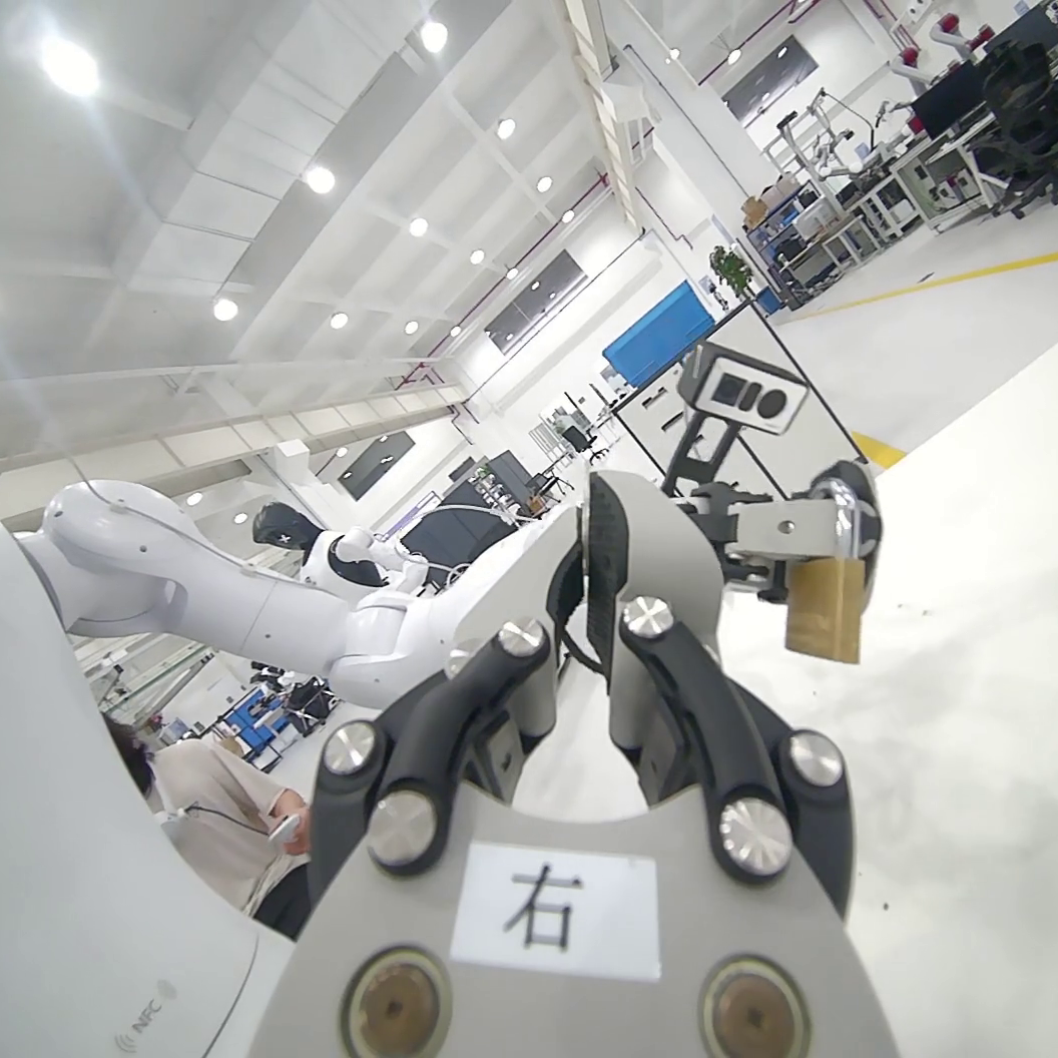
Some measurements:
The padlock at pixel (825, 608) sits 16.1 cm from the camera.
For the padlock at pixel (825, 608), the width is 2.5 cm.
